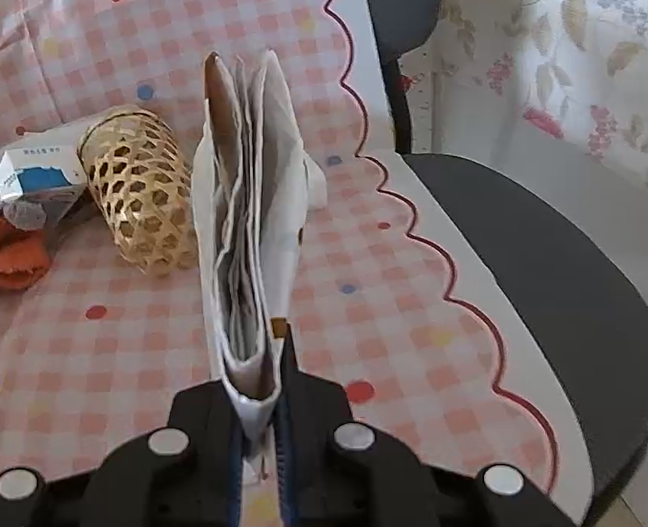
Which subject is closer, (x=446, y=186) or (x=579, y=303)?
(x=579, y=303)

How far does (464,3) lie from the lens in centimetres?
62.2

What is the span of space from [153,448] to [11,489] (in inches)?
1.01

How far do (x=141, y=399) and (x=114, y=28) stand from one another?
31.1 centimetres

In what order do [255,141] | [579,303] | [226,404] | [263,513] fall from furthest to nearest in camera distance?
[579,303], [263,513], [255,141], [226,404]

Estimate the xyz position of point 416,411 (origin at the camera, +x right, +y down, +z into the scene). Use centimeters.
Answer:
(4.7, 7.3, 22.7)

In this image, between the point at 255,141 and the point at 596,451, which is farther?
the point at 596,451

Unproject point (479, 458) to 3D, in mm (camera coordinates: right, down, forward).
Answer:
(74, 90, 203)

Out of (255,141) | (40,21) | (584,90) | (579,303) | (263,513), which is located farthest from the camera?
(584,90)

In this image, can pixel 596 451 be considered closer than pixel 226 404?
No

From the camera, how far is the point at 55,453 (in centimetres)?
20.3

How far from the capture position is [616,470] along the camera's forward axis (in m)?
0.201

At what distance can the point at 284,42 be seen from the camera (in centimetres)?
39.9

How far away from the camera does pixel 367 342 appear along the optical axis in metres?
0.266

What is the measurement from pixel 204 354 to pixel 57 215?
185 mm

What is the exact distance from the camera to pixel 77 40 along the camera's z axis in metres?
0.346

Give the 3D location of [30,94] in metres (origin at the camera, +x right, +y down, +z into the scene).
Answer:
(-0.262, -0.152, 0.357)

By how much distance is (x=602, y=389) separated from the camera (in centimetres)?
22.0

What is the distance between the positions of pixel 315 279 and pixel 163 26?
0.257 m

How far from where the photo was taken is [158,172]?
0.298 m

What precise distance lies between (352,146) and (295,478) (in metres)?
0.404

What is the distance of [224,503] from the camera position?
69mm

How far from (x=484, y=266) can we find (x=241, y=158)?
0.756 feet
